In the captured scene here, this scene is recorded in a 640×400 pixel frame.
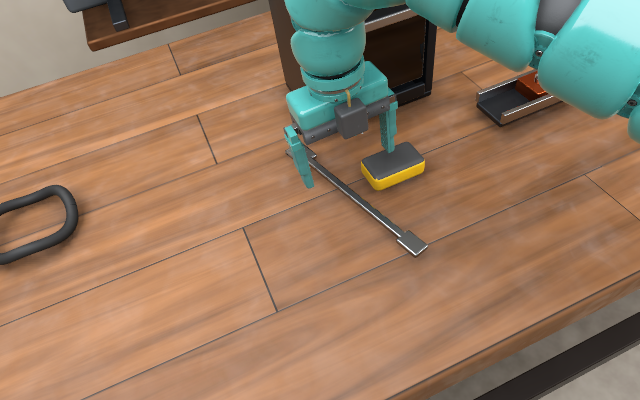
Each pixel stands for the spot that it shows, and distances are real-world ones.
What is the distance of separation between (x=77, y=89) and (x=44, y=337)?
539mm

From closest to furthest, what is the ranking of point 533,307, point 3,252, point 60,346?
point 533,307
point 60,346
point 3,252

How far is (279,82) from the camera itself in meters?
0.829

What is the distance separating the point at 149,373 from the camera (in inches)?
19.67

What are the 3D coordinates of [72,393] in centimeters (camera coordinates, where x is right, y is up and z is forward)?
(-27.0, -21.1, 49.5)

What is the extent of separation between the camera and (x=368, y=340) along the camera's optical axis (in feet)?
1.623

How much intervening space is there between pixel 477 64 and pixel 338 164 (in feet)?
1.087

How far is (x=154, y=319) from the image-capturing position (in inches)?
21.36

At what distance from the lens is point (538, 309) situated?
49.5 centimetres

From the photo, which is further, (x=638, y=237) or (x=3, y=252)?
(x=3, y=252)

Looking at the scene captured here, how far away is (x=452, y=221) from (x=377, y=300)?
14.9 cm

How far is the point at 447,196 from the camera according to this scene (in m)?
0.611

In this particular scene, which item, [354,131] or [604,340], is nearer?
[354,131]

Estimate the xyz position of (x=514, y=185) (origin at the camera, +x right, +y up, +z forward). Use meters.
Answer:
(0.262, 0.020, 0.610)

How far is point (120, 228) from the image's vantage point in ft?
2.110

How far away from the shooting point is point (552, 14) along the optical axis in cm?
28.7

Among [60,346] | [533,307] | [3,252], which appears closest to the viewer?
[533,307]

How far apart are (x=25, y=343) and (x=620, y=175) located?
0.779 m

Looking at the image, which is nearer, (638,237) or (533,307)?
(533,307)

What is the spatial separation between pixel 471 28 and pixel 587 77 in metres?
0.081

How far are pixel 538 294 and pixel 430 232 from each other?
5.54 inches

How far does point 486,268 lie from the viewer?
53.4 centimetres

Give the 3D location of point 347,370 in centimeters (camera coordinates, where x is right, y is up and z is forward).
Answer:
(2.9, -17.9, 47.6)
